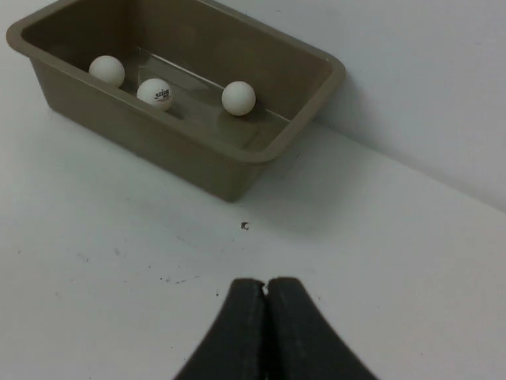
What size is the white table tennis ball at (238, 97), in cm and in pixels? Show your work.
Physical size ≈ 4.0 cm
Endpoints: (238, 81), (238, 115)
Apparent size = 115 − 81 = 34 px
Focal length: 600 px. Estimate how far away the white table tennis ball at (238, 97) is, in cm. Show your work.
Distance from the camera = focal length × physical size / apparent size = 600 × 4.0 / 34 = 70.6 cm
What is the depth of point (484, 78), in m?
0.617
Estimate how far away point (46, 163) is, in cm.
60.0
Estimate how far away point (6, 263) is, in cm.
50.7
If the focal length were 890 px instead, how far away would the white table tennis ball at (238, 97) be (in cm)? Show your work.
Distance from the camera = focal length × physical size / apparent size = 890 × 4.0 / 34 = 104.7 cm
